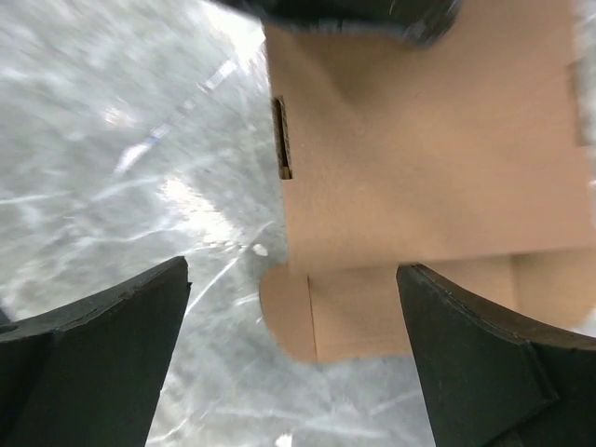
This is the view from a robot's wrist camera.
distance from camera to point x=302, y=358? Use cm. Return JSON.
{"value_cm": 19.7}

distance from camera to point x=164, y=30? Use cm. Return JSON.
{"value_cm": 19.7}

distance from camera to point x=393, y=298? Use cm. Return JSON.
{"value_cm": 19.2}

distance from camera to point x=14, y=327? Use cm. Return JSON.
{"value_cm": 7.9}

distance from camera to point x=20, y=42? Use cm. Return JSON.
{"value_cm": 20.2}

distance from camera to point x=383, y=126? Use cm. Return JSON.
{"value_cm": 12.8}

